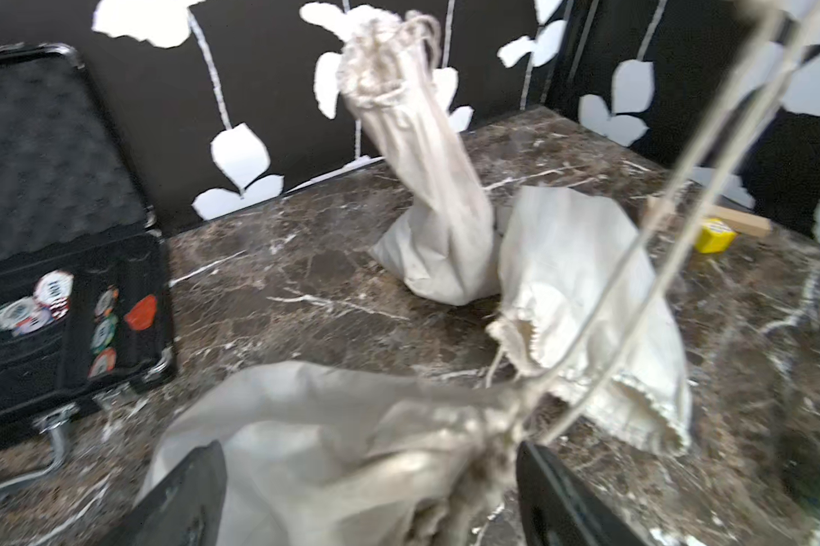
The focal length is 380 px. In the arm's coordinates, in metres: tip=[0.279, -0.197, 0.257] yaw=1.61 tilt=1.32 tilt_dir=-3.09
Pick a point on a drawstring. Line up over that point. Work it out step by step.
Drawstring: pixel (515, 416)
Spot straight below the gripper: below the image
Gap right in the image ≈ 0.044 m
Gap up in the image ≈ 0.015 m
Image right, in the arm's axes = (cos(yaw), sin(yaw)) = (cos(1.61), sin(1.61)) = (-0.039, 0.999)
Image up, in the arm's axes = (-sin(yaw), cos(yaw)) = (-0.999, -0.039)
Move = gap right · image right + gap up · image up = 0.044 · (-0.039, 0.999) + 0.015 · (-0.999, -0.039) = (-0.017, 0.043) m
Goal = tip + move = (0.279, -0.197) + (-0.017, 0.043) = (0.262, -0.154) m
Length of the move = √((-0.017)² + 0.043²) = 0.046 m
Already lined up (within 0.02 m)? 0.046 ≥ 0.02, so no
